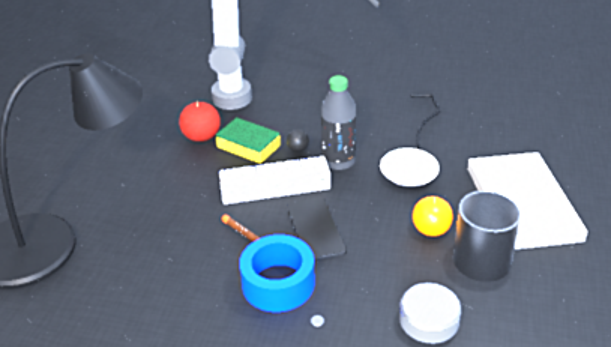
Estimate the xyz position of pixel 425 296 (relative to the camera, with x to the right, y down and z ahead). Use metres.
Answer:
(0.171, 0.174, 1.007)

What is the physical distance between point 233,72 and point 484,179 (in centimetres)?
53.1

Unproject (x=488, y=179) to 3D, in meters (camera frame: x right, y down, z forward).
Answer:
(0.328, 0.010, 1.251)

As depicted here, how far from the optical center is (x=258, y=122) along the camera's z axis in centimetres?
141.7

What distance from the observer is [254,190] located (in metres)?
1.22

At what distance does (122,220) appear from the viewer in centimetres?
120.5

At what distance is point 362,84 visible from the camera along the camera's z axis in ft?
4.97

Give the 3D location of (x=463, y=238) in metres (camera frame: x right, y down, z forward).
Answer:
(0.235, 0.095, 1.047)

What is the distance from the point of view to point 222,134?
52.63 inches

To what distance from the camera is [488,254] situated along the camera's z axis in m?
1.03

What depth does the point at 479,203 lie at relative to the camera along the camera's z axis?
42.77 inches

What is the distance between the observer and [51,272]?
1104 millimetres

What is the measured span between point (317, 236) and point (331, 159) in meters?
0.19

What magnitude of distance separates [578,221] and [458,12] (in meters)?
0.81

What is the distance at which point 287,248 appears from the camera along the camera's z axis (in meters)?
1.09
